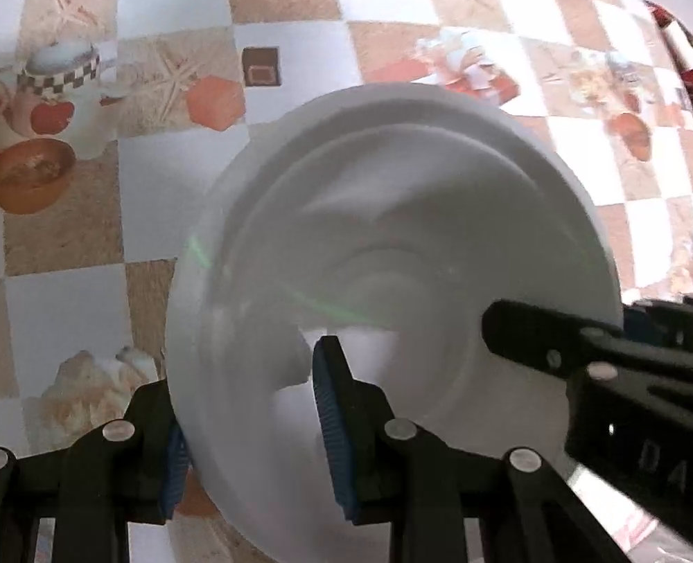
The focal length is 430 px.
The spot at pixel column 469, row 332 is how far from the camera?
15.6 cm
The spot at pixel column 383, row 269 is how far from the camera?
14.7 cm
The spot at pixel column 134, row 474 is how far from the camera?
6.6 cm
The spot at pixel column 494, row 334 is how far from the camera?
14.7 cm
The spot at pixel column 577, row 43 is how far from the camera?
27.3 cm
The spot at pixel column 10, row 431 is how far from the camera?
16.0 cm
